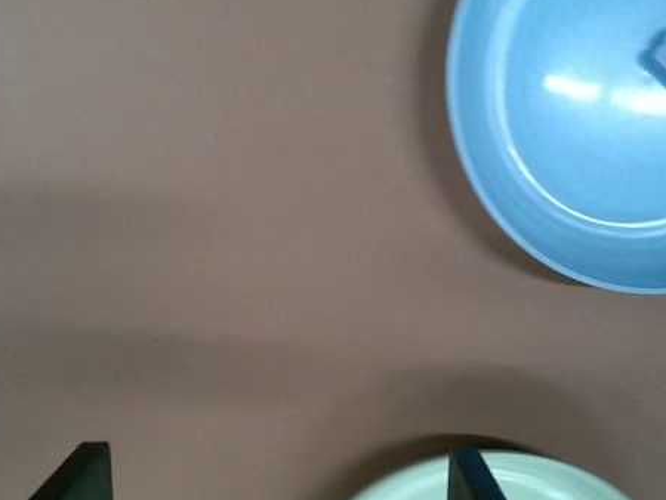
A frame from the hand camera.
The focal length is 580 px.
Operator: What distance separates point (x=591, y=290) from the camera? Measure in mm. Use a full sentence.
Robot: Seen from the camera, point (x=591, y=290) lies at a depth of 285 mm.
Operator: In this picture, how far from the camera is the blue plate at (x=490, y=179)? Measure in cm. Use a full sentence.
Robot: Measured from the camera, the blue plate at (x=490, y=179) is 25.8 cm away.
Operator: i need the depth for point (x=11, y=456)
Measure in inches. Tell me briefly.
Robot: Looking through the camera, point (x=11, y=456) is about 11.5 in away.
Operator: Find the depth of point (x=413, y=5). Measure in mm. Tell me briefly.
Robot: From the lens, point (x=413, y=5) is about 258 mm away.
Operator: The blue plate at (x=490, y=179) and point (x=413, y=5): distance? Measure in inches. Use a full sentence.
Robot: In the real scene, the blue plate at (x=490, y=179) and point (x=413, y=5) are separated by 3.4 in, point to point.
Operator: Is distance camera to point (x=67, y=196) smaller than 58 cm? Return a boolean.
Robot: True
